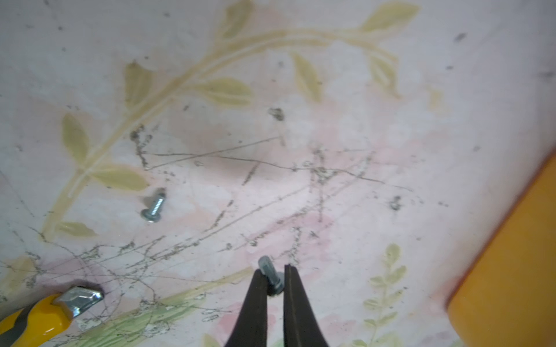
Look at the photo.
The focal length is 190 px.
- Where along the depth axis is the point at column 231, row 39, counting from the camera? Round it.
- Its depth is about 9 centimeters.
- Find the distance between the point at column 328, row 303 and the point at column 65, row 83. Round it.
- About 24 centimeters apart.
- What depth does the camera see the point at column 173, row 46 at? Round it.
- 9 centimeters or so.
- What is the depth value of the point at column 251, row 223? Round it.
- Its depth is about 14 centimeters.
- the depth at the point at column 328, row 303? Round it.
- Close to 19 centimeters.
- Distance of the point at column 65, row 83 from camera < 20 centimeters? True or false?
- true
